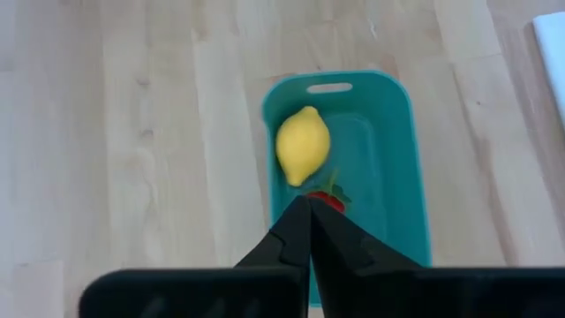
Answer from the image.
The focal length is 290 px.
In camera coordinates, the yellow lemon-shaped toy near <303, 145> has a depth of 0.214 m.
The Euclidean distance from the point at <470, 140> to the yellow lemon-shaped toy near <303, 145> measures 0.146 m.
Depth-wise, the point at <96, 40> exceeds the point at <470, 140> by 0.047 m.
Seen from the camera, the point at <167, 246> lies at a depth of 0.249 m.
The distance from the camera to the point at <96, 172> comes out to 0.265 m.
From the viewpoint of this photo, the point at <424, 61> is 0.256 m away.
